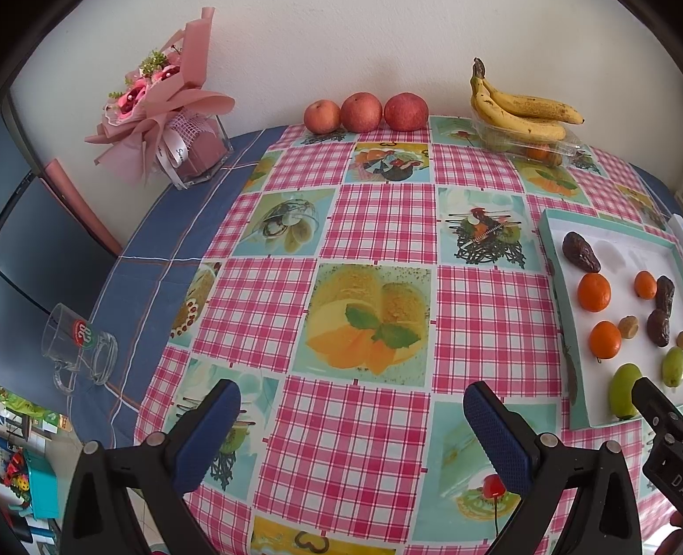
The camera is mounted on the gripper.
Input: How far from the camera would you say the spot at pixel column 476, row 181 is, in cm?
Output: 30.6
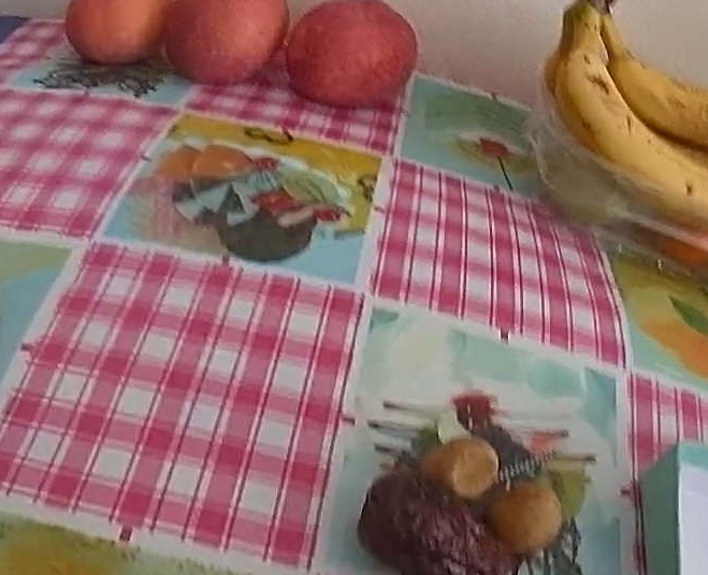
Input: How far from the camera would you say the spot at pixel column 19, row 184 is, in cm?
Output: 30.0
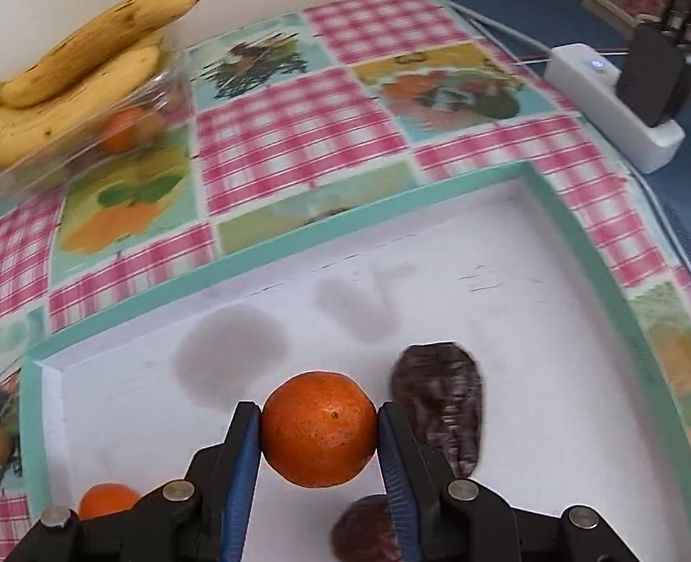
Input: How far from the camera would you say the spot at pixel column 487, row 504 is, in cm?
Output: 7.2
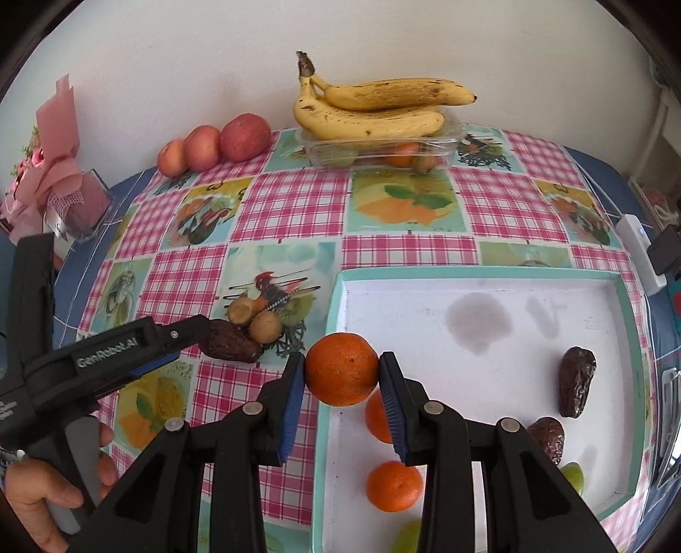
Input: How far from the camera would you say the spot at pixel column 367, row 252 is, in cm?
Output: 22.9
